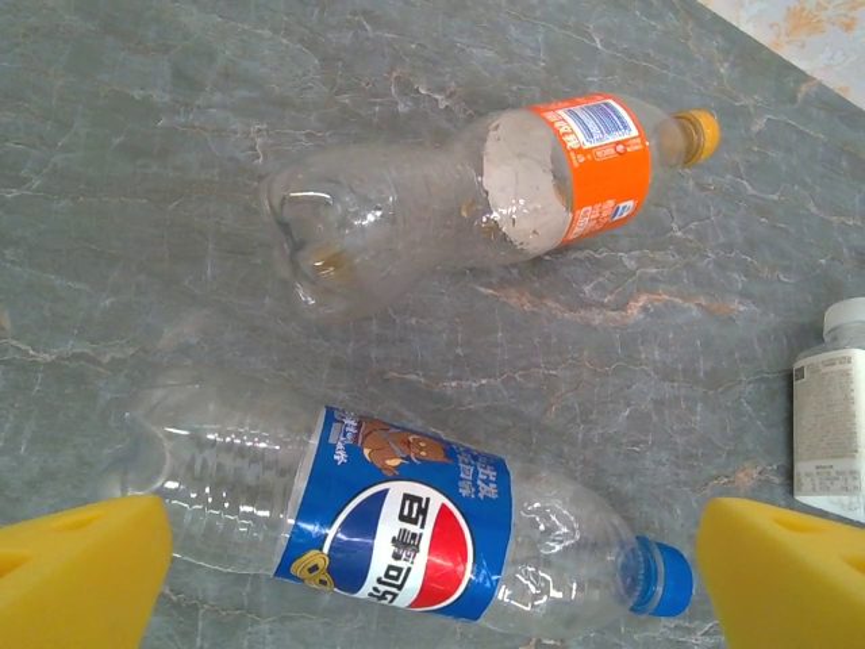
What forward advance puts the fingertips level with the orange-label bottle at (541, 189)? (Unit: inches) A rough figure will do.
6 inches
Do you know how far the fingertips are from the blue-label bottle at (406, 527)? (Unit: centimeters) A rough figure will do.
10 centimeters
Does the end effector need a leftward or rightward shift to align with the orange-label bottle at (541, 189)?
right
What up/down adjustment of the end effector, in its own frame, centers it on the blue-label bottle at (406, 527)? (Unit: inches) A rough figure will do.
down 3 inches
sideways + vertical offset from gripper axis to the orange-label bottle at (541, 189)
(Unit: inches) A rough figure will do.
right 2 inches and up 1 inch
